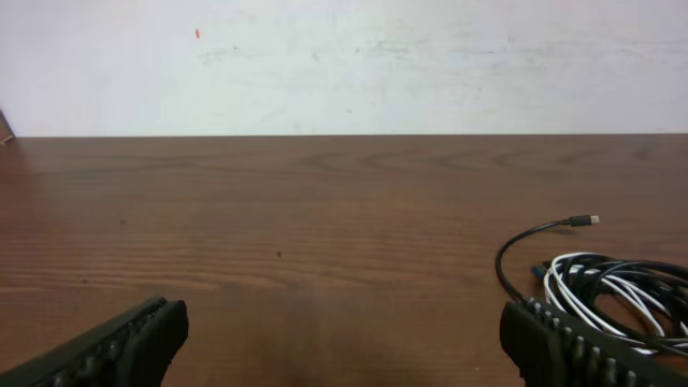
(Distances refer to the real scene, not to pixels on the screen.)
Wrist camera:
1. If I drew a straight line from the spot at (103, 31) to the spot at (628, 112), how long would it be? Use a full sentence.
distance from the spot at (103, 31) to the spot at (628, 112) is roughly 34.5 inches
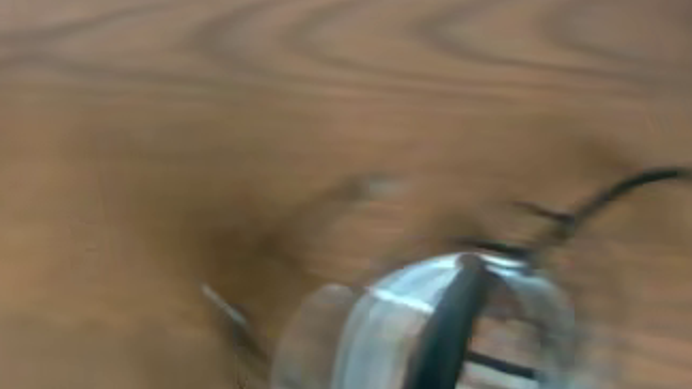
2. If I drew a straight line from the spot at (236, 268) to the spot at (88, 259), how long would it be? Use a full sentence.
distance from the spot at (236, 268) to the spot at (88, 259) is roughly 5.6 inches
